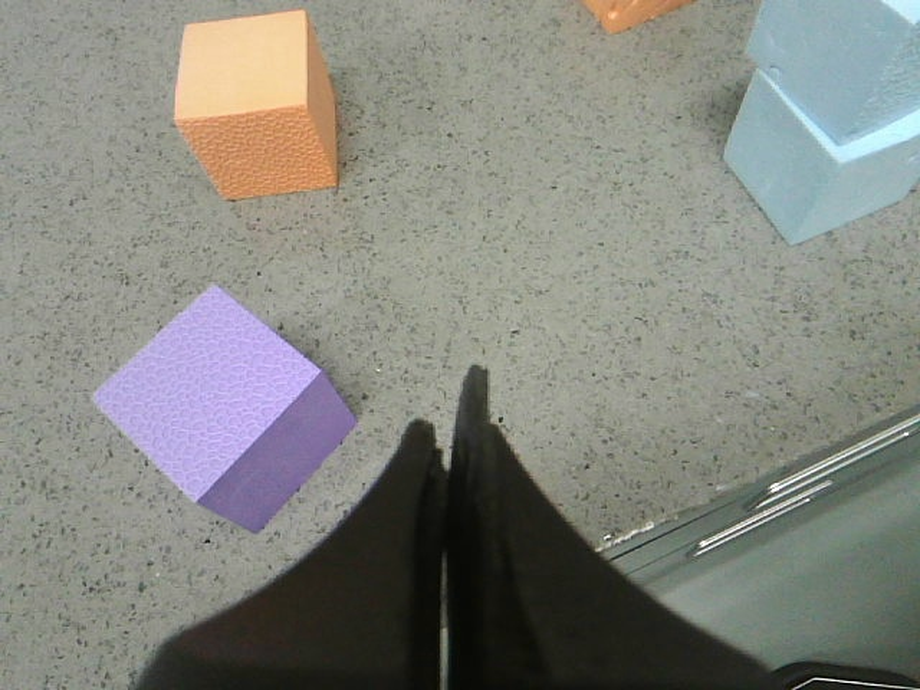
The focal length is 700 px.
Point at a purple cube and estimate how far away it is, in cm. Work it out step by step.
Location: (222, 403)
Endpoints: (156, 335), (303, 482)
Apparent span = sqrt((303 - 156)^2 + (482 - 335)^2) = 208 px
Actual span: about 8.1 cm
Distance from the camera = focal length * actual span / apparent span = 700 * 8.1 / 208 = 27.3 cm
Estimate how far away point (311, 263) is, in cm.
34.2
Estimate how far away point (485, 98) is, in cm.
38.2
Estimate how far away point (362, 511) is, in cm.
8.8
